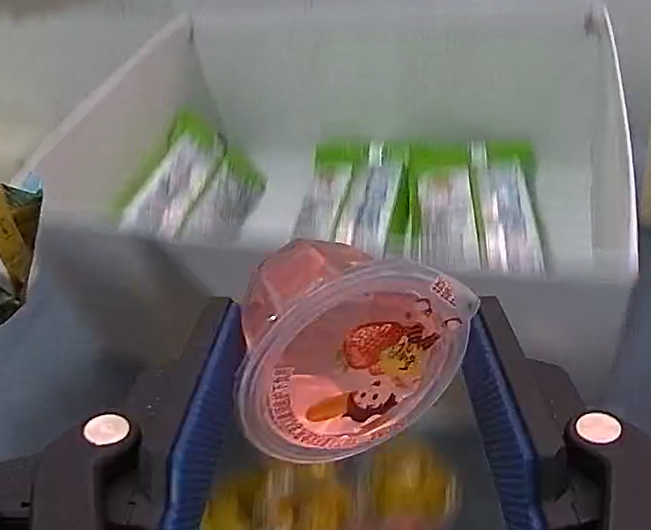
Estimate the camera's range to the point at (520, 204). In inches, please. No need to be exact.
roughly 13 in

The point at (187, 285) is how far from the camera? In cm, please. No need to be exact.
roughly 26 cm

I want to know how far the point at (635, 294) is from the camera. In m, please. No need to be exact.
roughly 0.30 m

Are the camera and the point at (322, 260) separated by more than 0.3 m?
no

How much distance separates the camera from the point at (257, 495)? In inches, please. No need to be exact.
roughly 10 in

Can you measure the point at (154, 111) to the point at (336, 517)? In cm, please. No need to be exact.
roughly 28 cm

